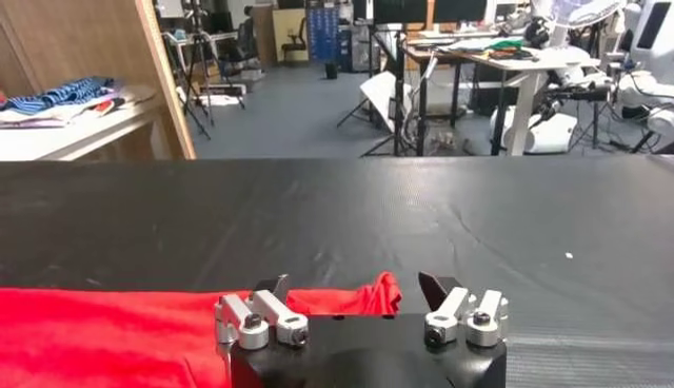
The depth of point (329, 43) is 705 cm.
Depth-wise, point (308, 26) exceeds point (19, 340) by 666 cm.
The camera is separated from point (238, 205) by 45 cm.
